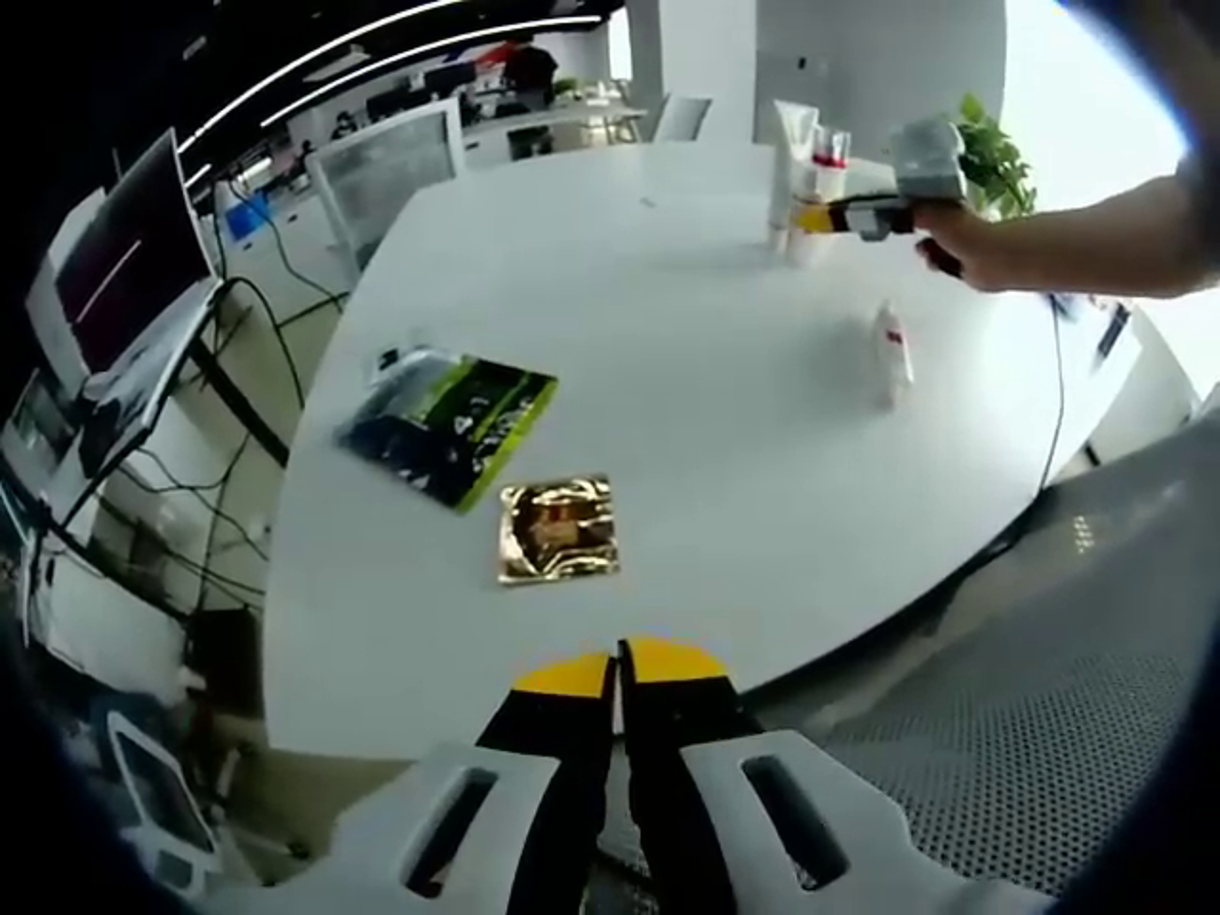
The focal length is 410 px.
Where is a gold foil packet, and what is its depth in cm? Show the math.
Pixel: (557, 525)
Edge pixels: (500, 538), (612, 523)
Span in pixels = sqrt((612 - 500)**2 + (538 - 523)**2) = 113 px
True span ~ 6.3 cm
Distance = focal length * true span / span in pixels = 410 * 6.3 / 113 = 22.9 cm
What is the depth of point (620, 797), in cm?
13.0
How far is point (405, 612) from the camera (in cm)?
19.1
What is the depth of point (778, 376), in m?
0.278
